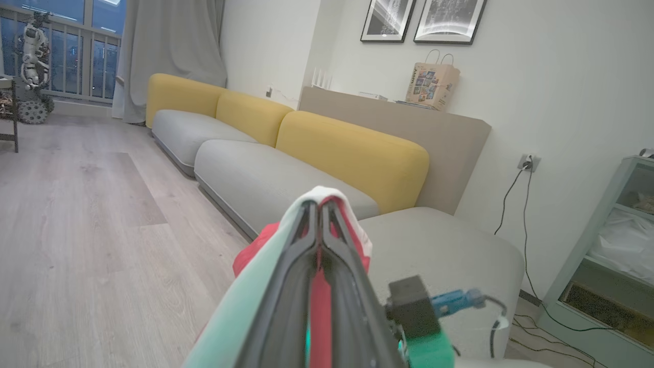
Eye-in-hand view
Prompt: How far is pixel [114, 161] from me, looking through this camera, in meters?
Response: Looks like 1.70 m.

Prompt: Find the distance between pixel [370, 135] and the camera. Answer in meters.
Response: Estimated at 1.48 m.

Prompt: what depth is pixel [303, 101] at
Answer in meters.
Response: Roughly 2.23 m from the viewpoint.

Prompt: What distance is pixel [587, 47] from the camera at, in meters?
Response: It's roughly 1.18 m from the lens.

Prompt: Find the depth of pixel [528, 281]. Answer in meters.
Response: Close to 1.33 m.

